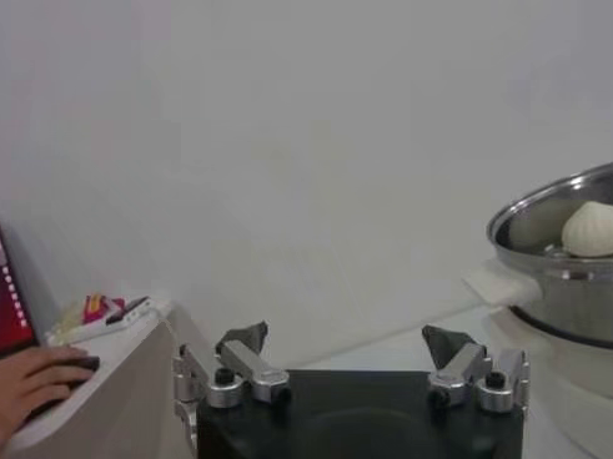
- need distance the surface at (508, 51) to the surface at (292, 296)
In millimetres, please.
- Approximately 536 mm.
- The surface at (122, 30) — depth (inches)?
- About 26.2 in from the camera.
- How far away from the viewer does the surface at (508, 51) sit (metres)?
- Estimated at 0.616 m.
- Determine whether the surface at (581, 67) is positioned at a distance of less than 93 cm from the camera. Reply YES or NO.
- YES
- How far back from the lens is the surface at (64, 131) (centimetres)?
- Somewhere near 71.6 cm.
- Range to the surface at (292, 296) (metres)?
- Roughly 0.743 m.
